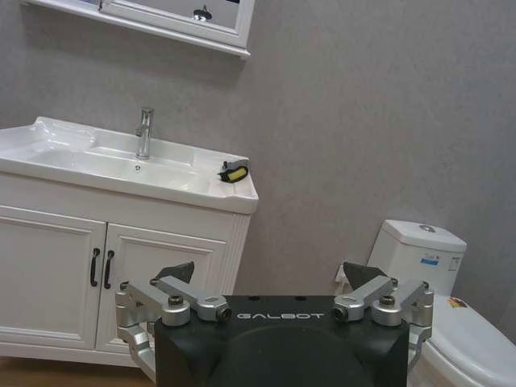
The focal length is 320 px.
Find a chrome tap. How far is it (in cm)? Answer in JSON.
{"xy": [143, 131], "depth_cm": 114.0}
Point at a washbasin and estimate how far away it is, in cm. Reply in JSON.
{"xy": [51, 149], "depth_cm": 104.3}
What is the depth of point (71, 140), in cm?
115.3
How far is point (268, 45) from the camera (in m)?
1.182
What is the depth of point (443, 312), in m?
1.206
